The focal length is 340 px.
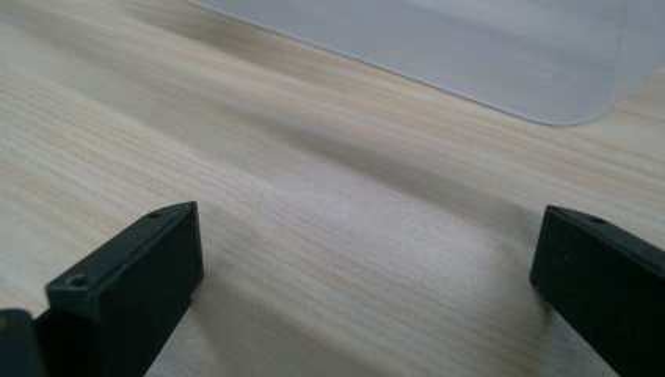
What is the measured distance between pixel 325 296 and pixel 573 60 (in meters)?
0.136

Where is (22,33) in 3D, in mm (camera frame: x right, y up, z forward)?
(-130, 65, 143)

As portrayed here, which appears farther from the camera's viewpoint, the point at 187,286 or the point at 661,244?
the point at 661,244

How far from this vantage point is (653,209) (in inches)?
4.22

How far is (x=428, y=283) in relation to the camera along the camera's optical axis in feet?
0.317

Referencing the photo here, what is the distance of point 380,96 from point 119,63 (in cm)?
10.5

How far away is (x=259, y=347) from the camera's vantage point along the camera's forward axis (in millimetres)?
89

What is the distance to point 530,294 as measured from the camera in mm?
95

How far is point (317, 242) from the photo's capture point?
0.335ft

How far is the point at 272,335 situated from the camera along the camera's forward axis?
0.298ft

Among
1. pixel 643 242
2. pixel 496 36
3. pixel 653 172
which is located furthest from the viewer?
pixel 496 36

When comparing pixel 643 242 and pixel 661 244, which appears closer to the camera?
pixel 643 242

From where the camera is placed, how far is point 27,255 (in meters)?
0.101

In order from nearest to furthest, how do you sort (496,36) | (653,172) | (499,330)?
1. (499,330)
2. (653,172)
3. (496,36)

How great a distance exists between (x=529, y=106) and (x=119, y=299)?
13.8cm

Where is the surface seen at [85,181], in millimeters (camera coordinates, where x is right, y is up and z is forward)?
(-81, 2, 112)

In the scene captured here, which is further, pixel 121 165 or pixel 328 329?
pixel 121 165

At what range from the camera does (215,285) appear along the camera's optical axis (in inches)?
3.81

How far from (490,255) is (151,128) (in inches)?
4.74

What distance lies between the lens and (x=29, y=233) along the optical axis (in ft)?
0.340

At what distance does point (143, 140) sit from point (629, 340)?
5.51 inches

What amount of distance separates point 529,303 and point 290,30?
0.434ft

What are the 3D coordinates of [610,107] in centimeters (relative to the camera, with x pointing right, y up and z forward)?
(10.4, 3.0, 12.6)
